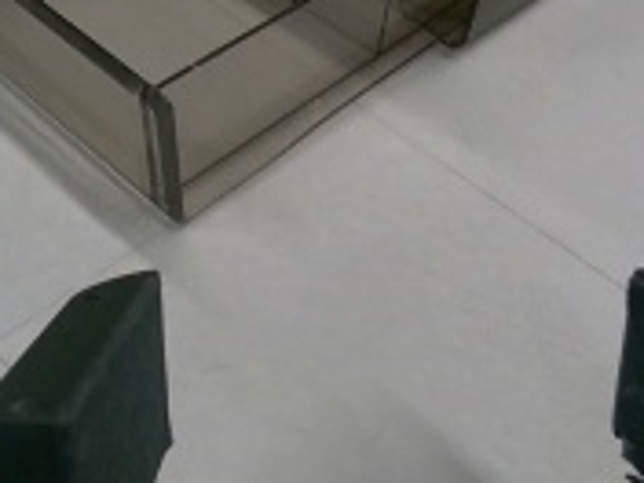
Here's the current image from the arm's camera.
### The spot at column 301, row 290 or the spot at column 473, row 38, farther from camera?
The spot at column 473, row 38

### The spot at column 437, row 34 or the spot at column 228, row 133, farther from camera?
The spot at column 437, row 34

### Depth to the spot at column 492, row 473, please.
12.5cm

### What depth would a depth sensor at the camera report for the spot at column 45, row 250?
14.4cm

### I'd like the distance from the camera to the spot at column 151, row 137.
13.5cm

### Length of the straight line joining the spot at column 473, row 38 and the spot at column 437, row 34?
0.9cm

